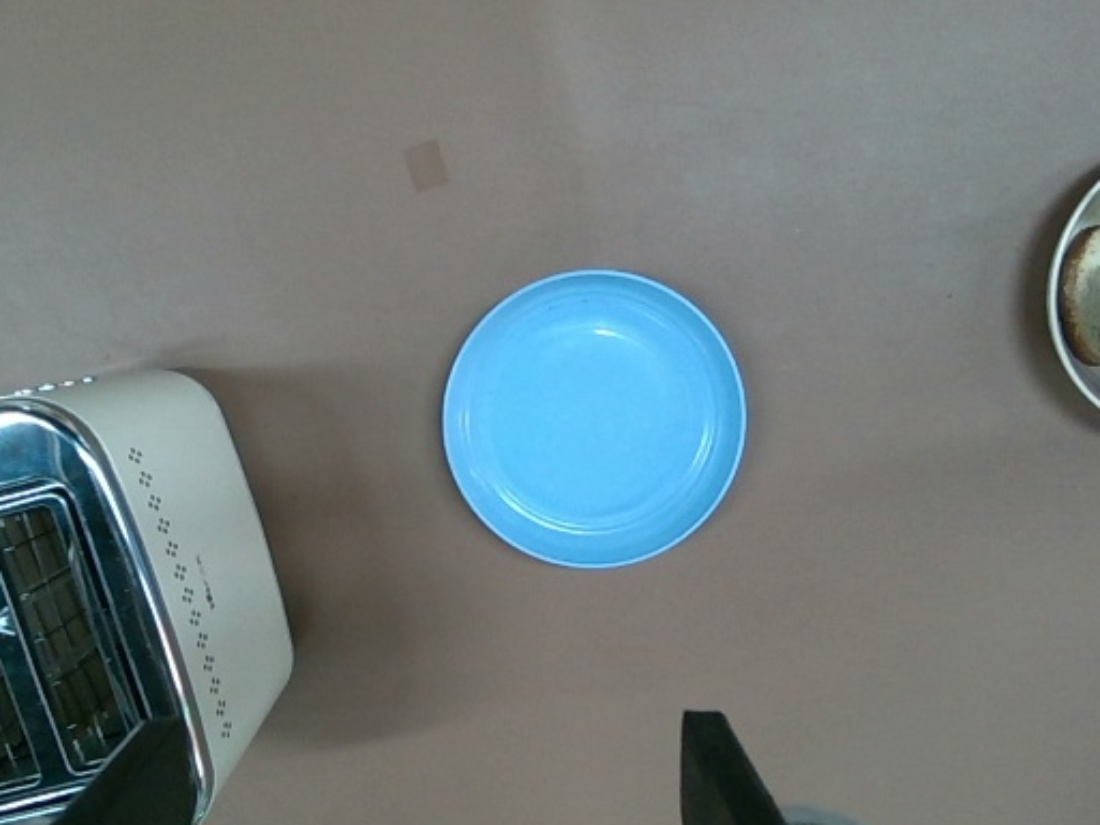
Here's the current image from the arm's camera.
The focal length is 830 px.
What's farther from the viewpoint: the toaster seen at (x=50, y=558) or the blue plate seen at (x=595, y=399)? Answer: The blue plate.
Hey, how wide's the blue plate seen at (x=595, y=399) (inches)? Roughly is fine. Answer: Approximately 8 inches.
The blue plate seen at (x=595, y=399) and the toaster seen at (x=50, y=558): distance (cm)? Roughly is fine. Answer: Approximately 33 centimeters.
